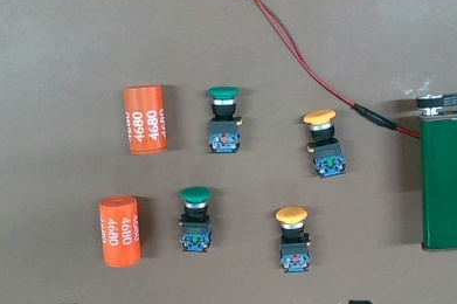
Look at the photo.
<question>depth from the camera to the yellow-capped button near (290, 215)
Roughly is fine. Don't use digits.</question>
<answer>Fifty-six centimetres.</answer>
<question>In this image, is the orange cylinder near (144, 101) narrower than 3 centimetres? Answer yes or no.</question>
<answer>No.</answer>
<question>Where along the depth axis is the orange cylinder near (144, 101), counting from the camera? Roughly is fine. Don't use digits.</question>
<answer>Fifty-three centimetres.</answer>
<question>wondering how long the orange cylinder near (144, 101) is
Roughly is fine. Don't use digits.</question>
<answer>Eight centimetres.</answer>
